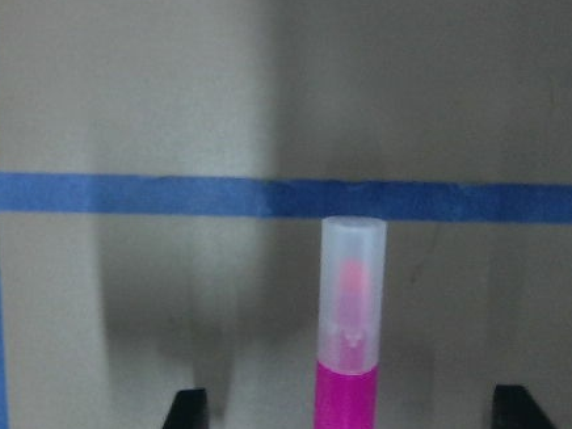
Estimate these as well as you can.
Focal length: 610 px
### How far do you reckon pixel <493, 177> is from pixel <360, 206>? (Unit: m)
0.034 metres.

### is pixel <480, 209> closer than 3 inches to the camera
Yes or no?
No.

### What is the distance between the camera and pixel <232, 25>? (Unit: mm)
146 millimetres.

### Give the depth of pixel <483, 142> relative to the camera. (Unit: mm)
149 millimetres.

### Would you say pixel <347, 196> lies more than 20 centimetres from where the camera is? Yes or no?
No.

